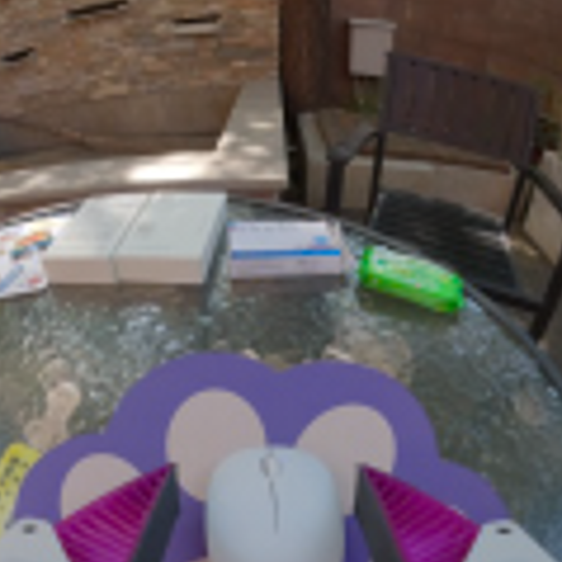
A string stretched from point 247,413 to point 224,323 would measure 0.084 m.
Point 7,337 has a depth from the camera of 0.290 m.
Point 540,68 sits 2.646 m from the camera.
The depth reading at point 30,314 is 0.313 m.
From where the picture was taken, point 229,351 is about 0.287 m away.
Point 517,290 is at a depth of 0.854 m.
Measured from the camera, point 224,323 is 0.310 m away.
